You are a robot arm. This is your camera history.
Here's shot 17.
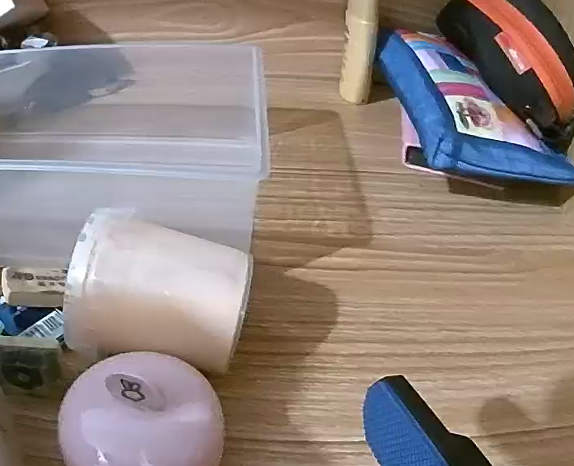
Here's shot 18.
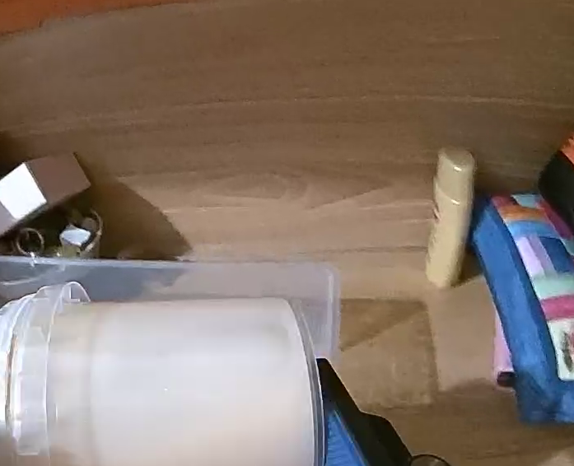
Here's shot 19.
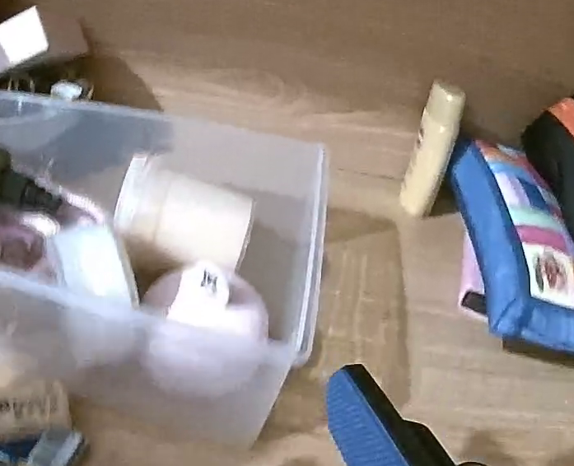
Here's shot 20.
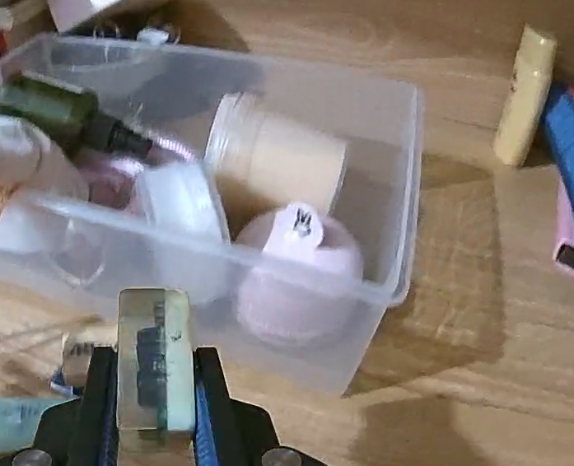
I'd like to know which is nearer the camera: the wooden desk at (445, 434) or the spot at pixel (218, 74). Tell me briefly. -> Looks like the wooden desk at (445, 434).
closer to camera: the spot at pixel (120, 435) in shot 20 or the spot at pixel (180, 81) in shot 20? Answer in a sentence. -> The spot at pixel (120, 435) in shot 20 is nearer the lens.
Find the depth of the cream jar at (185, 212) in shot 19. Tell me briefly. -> Close to 25.0 centimetres.
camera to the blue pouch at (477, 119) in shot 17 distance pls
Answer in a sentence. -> The depth is 31.8 centimetres.
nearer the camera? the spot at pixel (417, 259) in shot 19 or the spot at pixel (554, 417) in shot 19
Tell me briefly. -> The spot at pixel (554, 417) in shot 19.
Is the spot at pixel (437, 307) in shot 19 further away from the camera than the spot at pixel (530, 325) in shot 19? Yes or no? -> Yes
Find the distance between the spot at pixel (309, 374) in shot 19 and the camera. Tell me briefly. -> 25.8 centimetres from the camera.
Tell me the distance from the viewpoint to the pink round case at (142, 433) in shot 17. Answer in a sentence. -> I'd estimate 15.3 centimetres.
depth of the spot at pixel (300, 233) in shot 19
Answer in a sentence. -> It's roughly 33.3 centimetres from the lens.
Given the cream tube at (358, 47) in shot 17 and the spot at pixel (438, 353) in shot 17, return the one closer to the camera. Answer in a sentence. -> The spot at pixel (438, 353) in shot 17 is closer to the camera.
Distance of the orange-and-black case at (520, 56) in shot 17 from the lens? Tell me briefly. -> Roughly 30.9 centimetres from the viewpoint.
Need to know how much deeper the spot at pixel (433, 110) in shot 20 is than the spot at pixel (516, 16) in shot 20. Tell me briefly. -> By about 6.7 centimetres.
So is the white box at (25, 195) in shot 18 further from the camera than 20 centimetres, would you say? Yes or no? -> Yes
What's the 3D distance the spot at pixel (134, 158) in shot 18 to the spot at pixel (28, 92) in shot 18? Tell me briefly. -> roughly 10.2 centimetres
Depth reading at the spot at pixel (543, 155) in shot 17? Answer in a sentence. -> The spot at pixel (543, 155) in shot 17 sits about 32.0 centimetres away.
